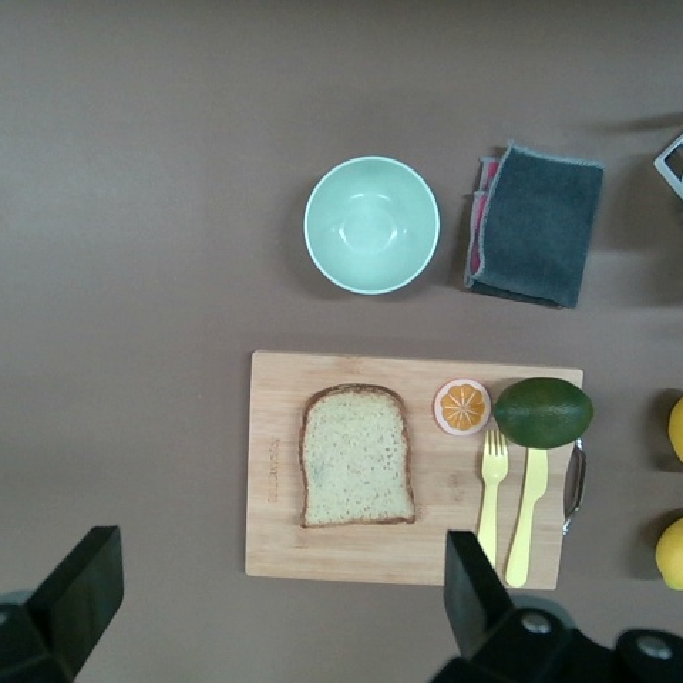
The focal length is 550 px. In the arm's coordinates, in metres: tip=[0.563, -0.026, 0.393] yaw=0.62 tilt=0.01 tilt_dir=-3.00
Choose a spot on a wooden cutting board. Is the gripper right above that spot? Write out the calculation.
Wooden cutting board: at (281, 547)
Where the gripper would land: (315, 361)
Error right in the picture ≈ -0.040 m
Error up in the picture ≈ -0.195 m
Picture right, in the arm's axes = (cos(yaw), sin(yaw)) = (cos(0.62), sin(0.62)) = (0.814, 0.581)
Picture up, in the arm's axes = (-sin(yaw), cos(yaw)) = (-0.581, 0.814)
Move = error right * picture right + error up * picture up = -0.040 * (0.814, 0.581) + (-0.195) * (-0.581, 0.814) = (0.081, -0.182) m
Target = tip + move = (0.563, -0.026) + (0.081, -0.182) = (0.644, -0.208) m
Distance to move = sqrt(0.081^2 + (-0.182)^2) = 0.199 m
Lined up (within 0.02 m)? 0.199 >= 0.02, so no
